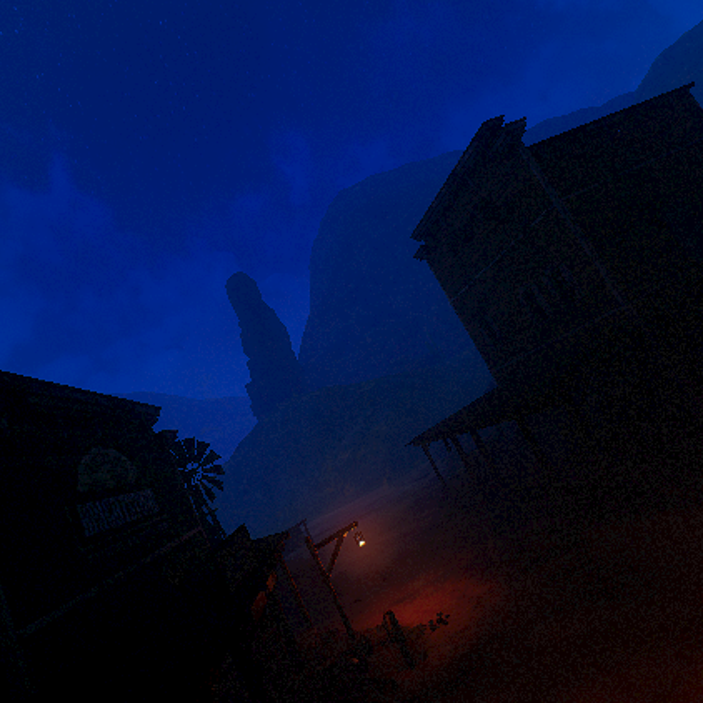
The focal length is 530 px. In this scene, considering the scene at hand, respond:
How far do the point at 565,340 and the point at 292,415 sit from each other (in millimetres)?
61154

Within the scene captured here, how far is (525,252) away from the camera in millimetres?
20224

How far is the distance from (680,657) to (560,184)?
45.5 feet

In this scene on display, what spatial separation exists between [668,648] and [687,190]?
15.7m

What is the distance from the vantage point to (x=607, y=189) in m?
18.1

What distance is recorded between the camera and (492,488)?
22784mm

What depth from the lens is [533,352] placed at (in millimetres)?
22680

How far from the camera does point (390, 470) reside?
2222 inches

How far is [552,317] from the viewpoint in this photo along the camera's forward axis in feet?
67.5

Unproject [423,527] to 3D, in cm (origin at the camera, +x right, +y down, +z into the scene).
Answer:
(349, 840, 2671)

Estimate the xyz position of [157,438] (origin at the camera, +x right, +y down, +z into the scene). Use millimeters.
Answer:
(-5940, 2626, 16459)

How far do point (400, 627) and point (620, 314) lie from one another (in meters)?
11.7

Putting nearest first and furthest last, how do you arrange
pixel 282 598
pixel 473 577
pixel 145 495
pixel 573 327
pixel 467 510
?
pixel 145 495 → pixel 473 577 → pixel 573 327 → pixel 282 598 → pixel 467 510

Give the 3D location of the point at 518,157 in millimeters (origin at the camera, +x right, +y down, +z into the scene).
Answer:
(5853, -6816, 18252)

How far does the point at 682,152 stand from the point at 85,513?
21.9 meters

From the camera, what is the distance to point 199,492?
21.5 meters

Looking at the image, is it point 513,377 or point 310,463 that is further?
point 310,463

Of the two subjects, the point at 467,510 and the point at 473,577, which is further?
the point at 467,510

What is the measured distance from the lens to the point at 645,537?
13535 mm

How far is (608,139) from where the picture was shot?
61.5 feet

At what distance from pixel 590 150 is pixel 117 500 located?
60.0ft

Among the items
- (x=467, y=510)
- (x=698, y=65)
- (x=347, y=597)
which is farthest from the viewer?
(x=698, y=65)

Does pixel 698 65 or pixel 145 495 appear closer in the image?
pixel 145 495
